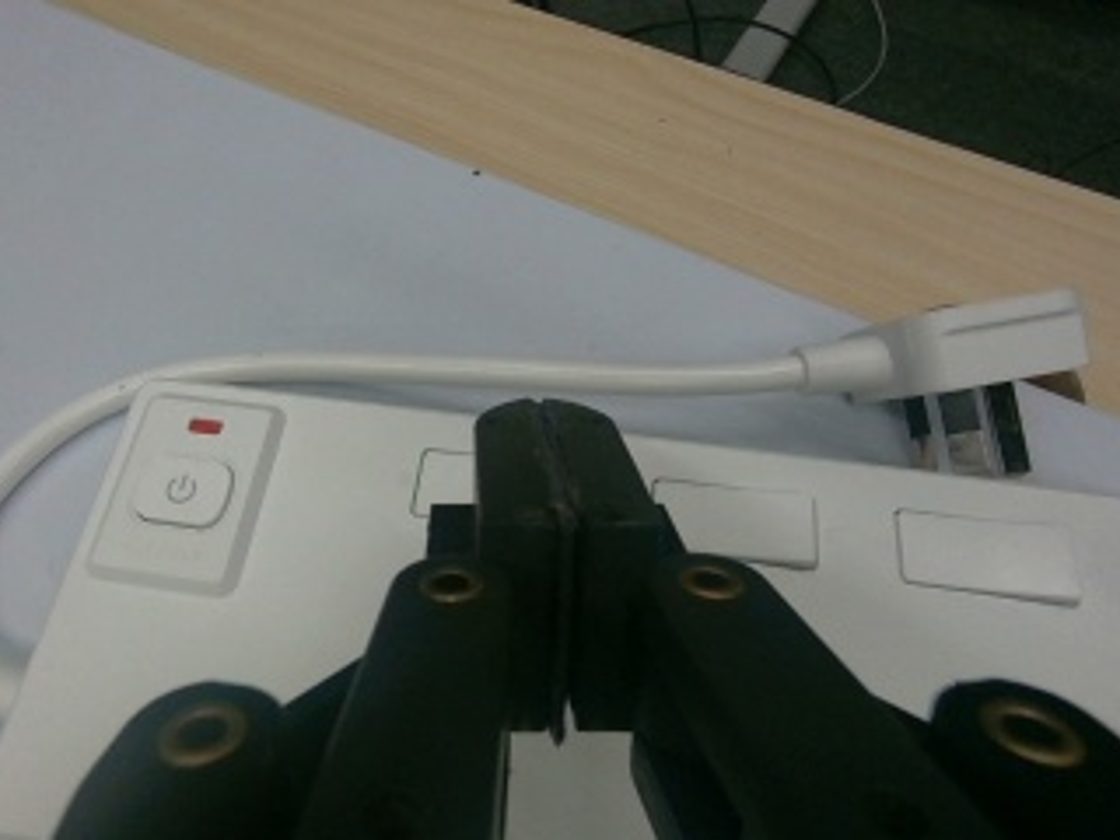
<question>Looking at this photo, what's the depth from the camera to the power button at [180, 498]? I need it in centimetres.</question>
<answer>Depth: 14.2 cm.</answer>
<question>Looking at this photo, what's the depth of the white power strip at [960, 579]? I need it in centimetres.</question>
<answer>Depth: 13.2 cm.</answer>
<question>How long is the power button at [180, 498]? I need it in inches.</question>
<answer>around 0.7 in</answer>
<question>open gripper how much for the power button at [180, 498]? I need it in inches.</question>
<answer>Probably around 0.5 in.</answer>
